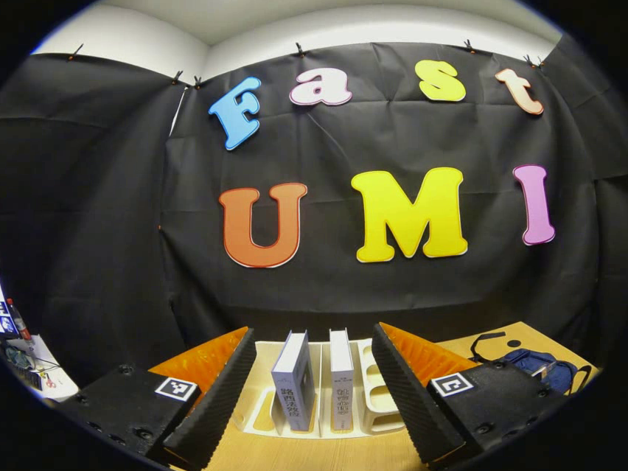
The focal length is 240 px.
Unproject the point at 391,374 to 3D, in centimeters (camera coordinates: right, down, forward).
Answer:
(4.3, 8.9, 10.5)

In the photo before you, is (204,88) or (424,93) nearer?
(424,93)

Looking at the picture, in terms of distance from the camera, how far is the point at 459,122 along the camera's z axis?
53.6 cm

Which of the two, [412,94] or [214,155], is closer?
[412,94]

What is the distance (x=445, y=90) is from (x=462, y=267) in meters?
0.642

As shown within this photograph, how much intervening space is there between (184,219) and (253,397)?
0.651 meters

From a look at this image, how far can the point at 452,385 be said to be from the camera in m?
0.063

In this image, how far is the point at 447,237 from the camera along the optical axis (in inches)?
22.49

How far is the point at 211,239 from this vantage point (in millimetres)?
704

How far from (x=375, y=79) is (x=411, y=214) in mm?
517

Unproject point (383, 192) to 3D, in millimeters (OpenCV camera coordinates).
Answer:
(187, -131, 597)

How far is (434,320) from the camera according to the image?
589 mm

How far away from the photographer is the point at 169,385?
64 millimetres

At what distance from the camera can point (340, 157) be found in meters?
0.623

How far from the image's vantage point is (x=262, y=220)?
0.676 metres

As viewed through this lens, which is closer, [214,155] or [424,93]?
[424,93]

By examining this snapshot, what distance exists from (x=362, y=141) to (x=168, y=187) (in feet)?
2.253
